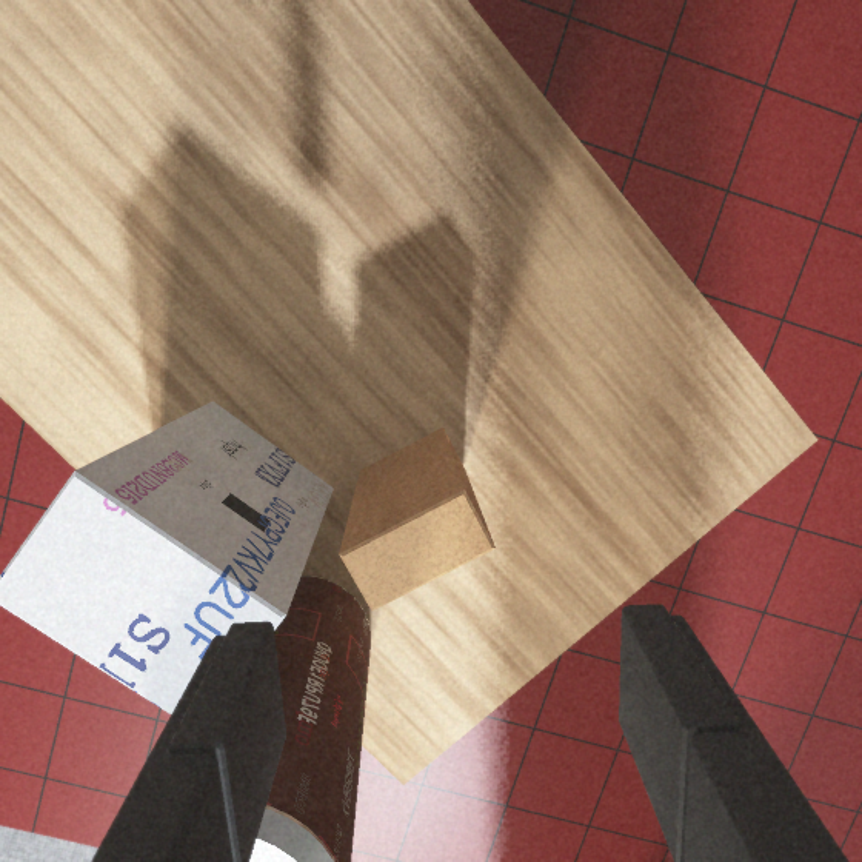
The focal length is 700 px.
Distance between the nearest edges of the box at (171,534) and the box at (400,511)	0.5 inches
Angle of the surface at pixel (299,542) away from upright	0°
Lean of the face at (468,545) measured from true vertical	90°
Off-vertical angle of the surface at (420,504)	1°
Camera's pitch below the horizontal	80°
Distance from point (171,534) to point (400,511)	2.3 inches
